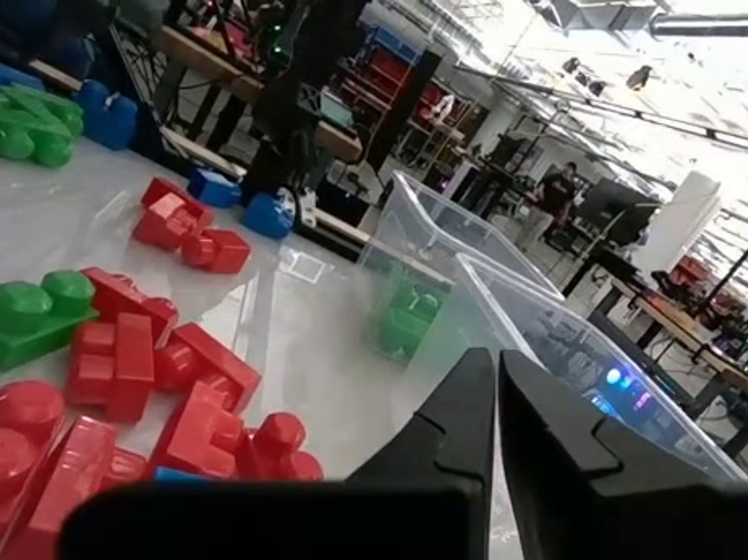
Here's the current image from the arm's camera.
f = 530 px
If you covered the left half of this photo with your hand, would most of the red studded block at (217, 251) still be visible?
No.

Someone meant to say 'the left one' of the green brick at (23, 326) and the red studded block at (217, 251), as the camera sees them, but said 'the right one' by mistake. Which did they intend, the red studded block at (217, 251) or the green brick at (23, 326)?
The green brick.

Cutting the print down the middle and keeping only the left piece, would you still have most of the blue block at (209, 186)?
Yes.

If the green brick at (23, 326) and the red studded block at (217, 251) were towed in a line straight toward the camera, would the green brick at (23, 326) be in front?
Yes.

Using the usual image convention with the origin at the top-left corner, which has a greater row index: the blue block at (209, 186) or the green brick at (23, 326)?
The green brick.

